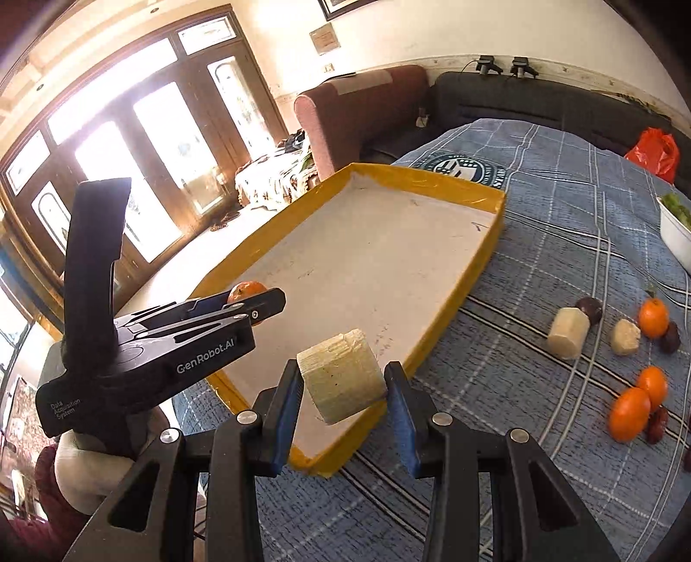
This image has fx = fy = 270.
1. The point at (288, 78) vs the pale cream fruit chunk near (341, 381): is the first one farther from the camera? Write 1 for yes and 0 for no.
1
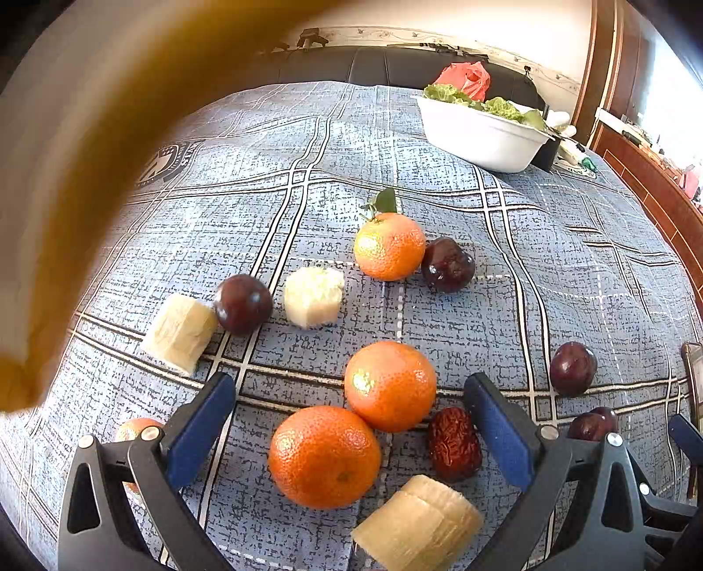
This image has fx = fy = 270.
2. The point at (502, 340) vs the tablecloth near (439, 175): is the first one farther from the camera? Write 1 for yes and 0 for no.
0
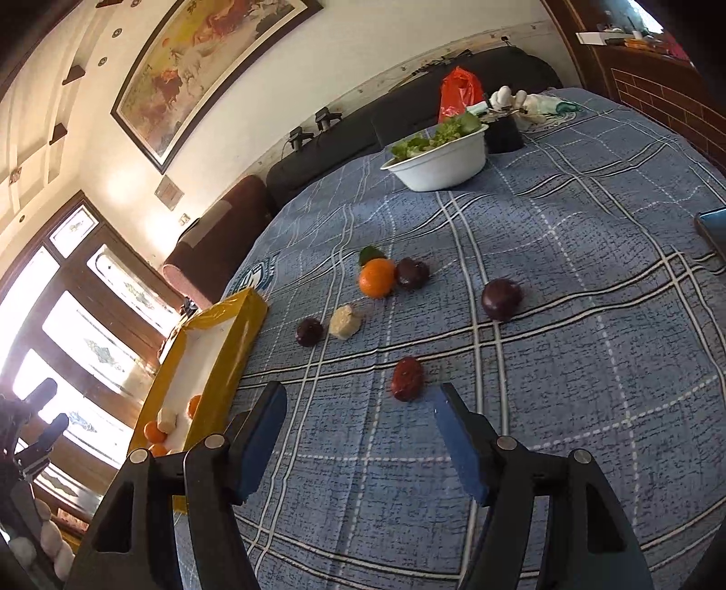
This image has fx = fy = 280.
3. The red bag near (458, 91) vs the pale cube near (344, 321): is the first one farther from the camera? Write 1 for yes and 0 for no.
1
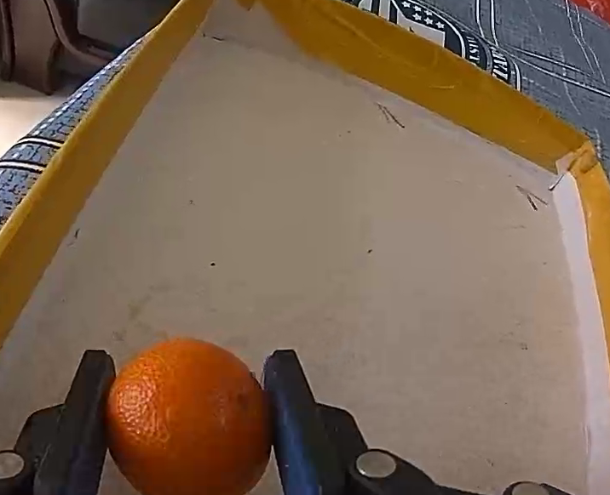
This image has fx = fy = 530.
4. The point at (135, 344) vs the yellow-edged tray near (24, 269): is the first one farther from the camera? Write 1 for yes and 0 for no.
1
